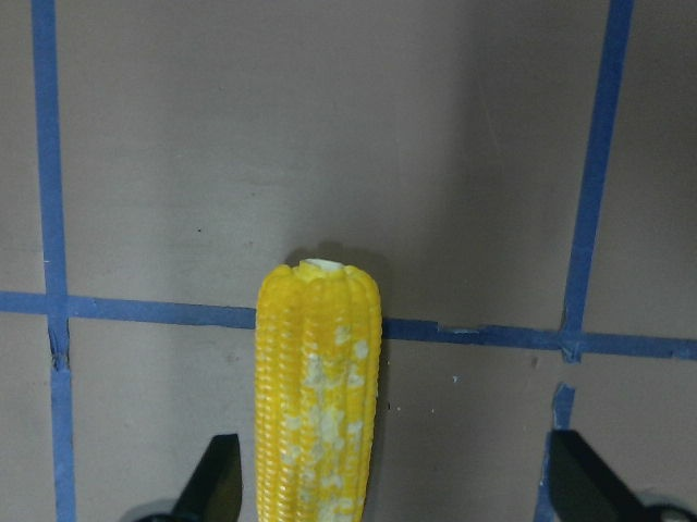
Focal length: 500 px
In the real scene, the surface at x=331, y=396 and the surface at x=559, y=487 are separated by 8.4 cm, point to point.
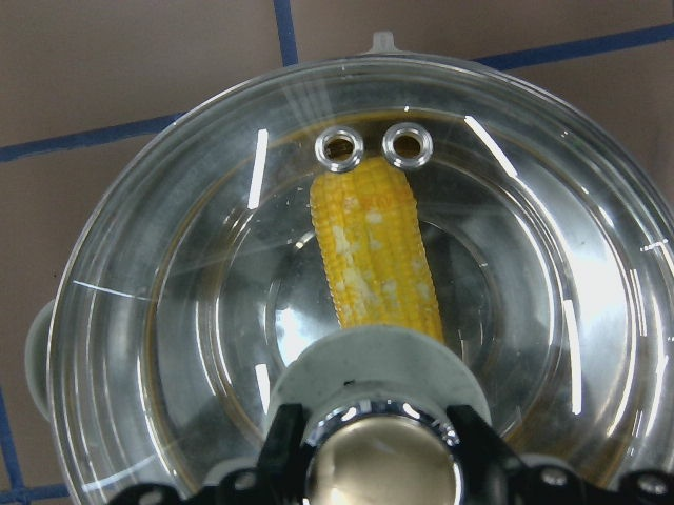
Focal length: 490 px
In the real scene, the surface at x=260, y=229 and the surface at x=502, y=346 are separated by 14.4 cm, point to point.
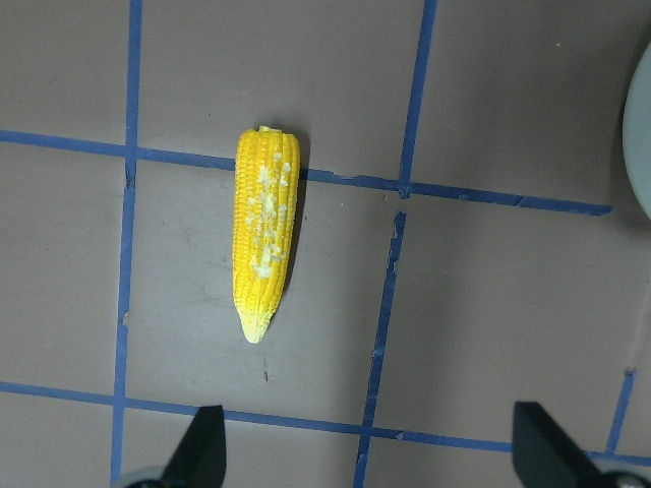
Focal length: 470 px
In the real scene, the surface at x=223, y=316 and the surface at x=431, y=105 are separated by 26.4 cm, point to point.
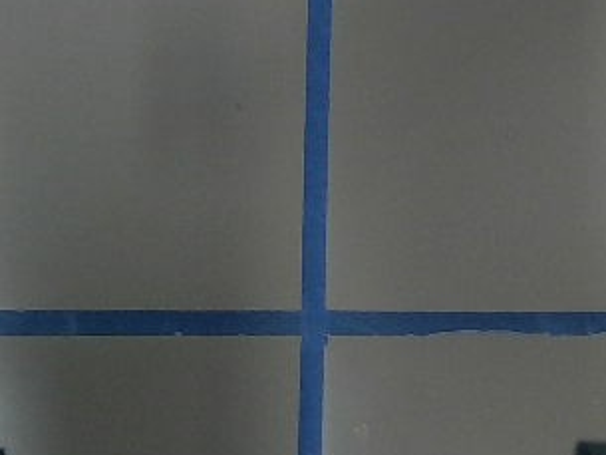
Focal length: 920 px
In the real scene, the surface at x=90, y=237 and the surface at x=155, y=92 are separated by 6.3 cm, point to point.
